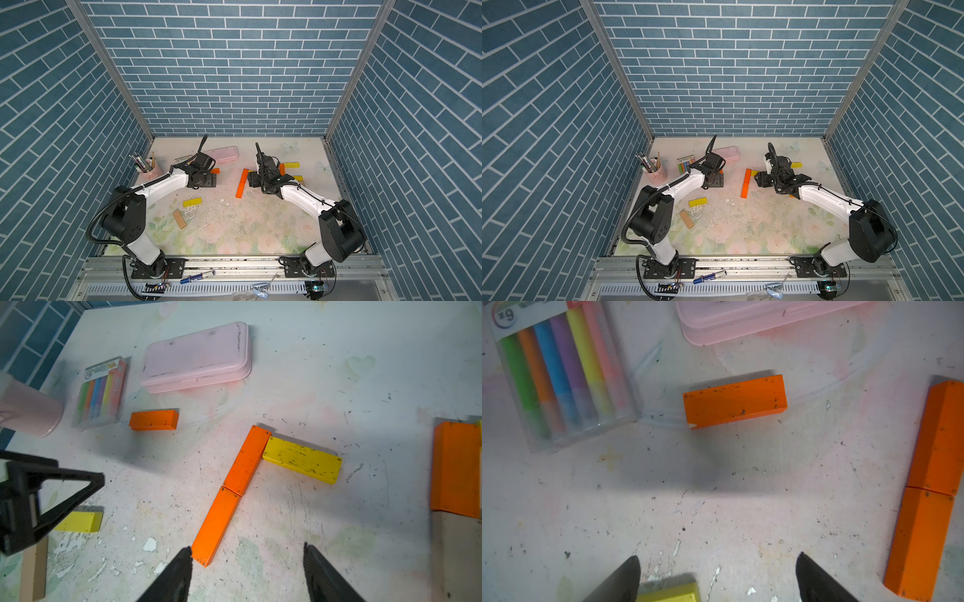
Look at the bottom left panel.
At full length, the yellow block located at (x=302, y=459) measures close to 0.090 m.
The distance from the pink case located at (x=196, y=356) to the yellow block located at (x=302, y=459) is 0.227 m.
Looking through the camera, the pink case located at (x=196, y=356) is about 0.277 m away.
